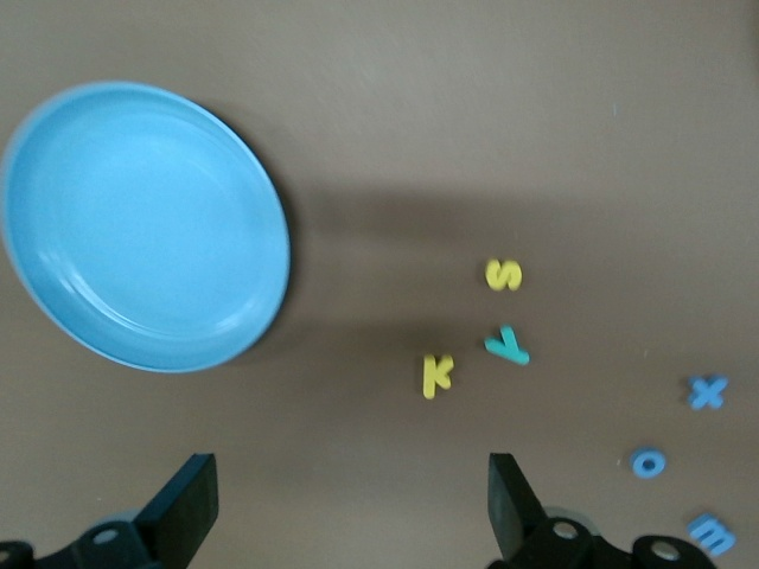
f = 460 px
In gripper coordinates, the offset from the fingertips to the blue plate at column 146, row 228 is 15.8 cm left, 9.2 cm up and 16.9 cm forward.
